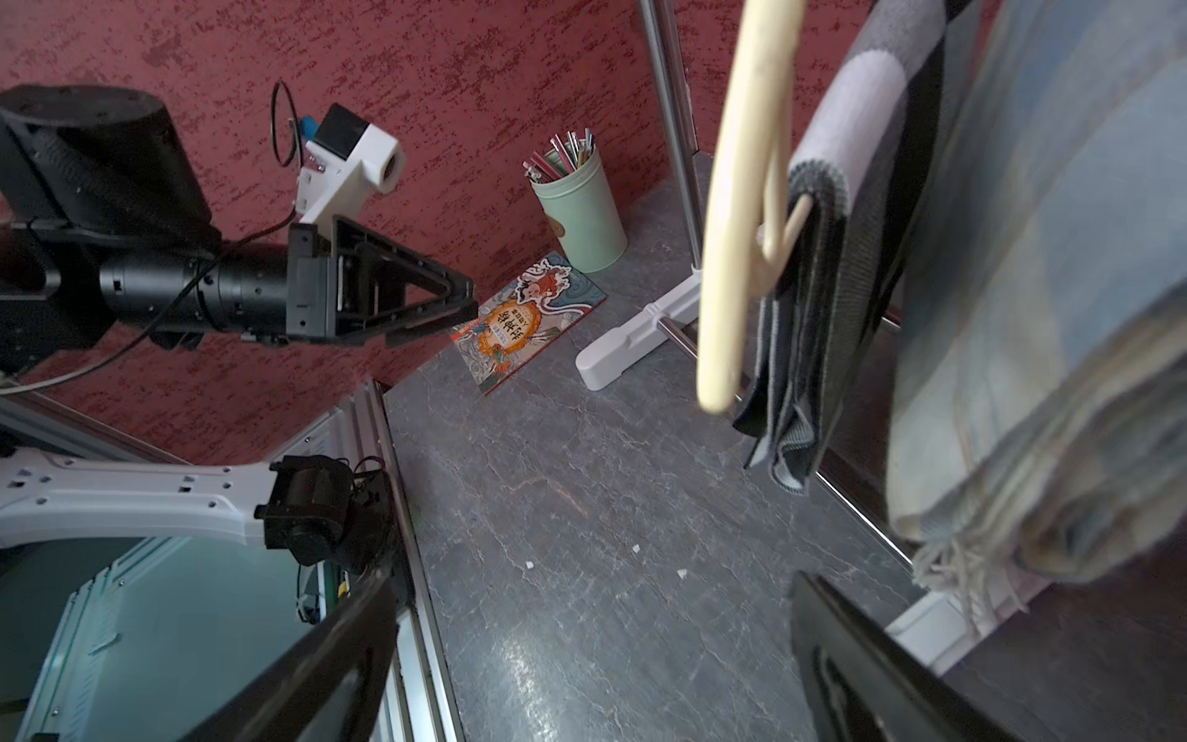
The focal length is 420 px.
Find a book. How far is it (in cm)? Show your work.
Pixel: (554, 295)
Endpoints: (466, 363), (579, 272)
Size in the image = sqrt((579 - 466)^2 + (363 - 272)^2) = 145 px
True size ≈ 23.0 cm
Depth = focal length * true size / size in the image = 420 * 23.0 / 145 = 66.6 cm
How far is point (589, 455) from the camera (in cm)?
48.3
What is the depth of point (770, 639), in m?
0.325
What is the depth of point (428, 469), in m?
0.568
